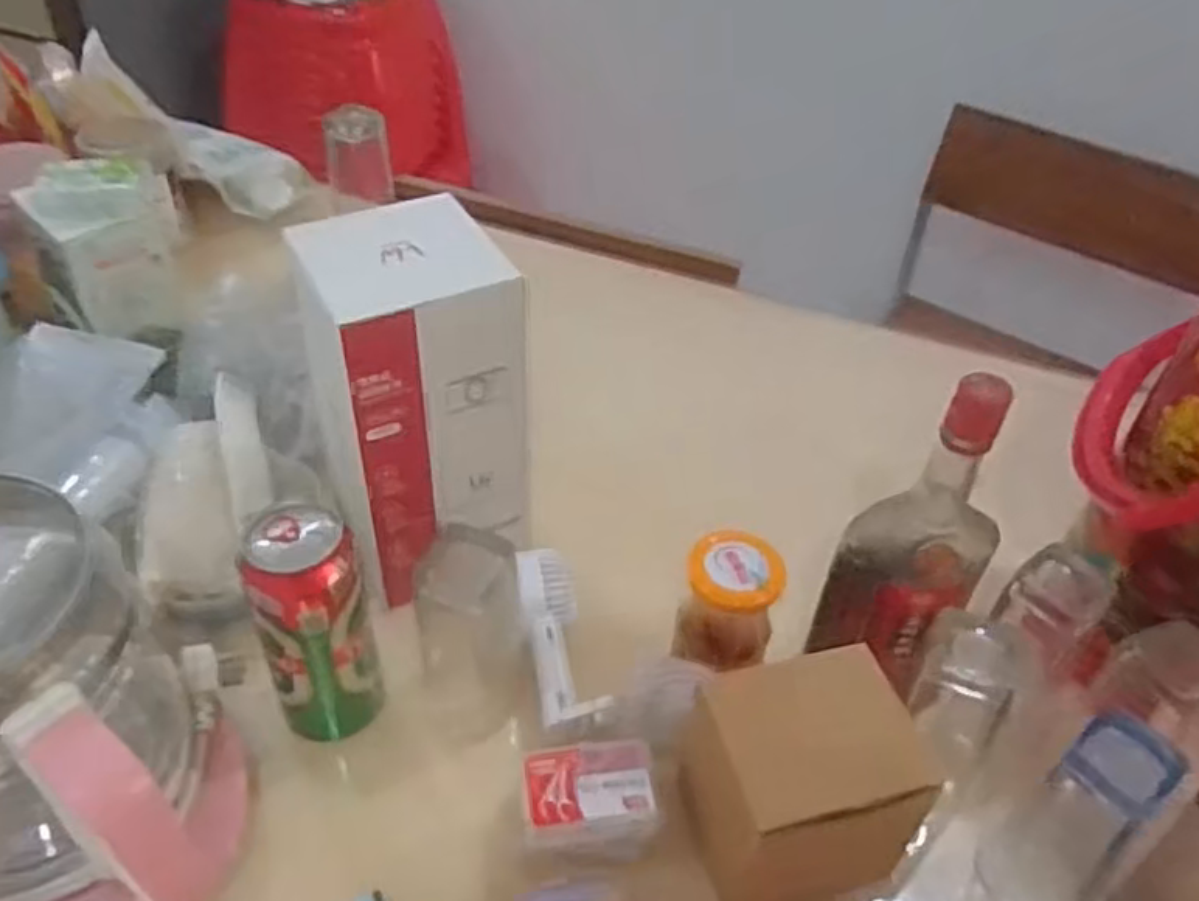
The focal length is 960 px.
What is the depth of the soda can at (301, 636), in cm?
57.3
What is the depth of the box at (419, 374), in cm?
64.6
